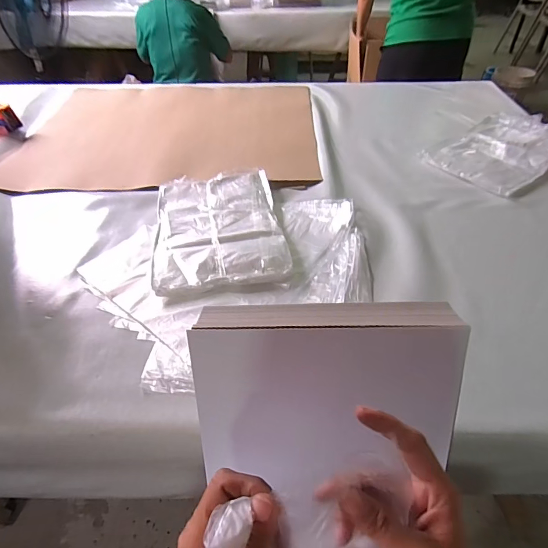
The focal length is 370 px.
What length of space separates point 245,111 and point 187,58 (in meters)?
0.970

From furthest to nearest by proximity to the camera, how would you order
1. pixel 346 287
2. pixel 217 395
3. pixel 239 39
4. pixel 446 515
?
pixel 239 39 → pixel 346 287 → pixel 217 395 → pixel 446 515

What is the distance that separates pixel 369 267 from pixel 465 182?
1.165ft

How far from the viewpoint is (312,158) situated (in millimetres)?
919

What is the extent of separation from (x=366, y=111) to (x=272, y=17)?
4.525 feet

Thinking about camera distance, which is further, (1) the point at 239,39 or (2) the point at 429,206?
(1) the point at 239,39

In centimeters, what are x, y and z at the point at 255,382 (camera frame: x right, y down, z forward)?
(-1.7, 10.8, 35.6)

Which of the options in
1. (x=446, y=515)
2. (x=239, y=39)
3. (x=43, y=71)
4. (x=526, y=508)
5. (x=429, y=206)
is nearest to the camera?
(x=446, y=515)

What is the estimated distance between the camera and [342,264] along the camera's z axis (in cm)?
63.2

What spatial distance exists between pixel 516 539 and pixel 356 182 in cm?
106.1

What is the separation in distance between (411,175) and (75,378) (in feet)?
2.458

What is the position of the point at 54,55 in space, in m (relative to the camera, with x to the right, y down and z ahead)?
(-1.100, -1.077, 2.025)

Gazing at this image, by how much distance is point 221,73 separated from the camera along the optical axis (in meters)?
2.165

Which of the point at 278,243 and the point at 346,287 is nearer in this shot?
the point at 346,287

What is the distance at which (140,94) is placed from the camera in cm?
121.1

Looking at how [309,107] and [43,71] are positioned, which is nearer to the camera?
[309,107]

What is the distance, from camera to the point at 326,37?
218.0 cm

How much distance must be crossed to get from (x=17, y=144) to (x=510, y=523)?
5.489 feet

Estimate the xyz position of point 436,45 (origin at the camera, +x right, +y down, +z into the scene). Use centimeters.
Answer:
(63.7, -87.6, 155.2)

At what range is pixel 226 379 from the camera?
355 millimetres

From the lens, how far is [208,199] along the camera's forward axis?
0.773 m

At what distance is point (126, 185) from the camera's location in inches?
34.02

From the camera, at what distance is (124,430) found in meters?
0.439
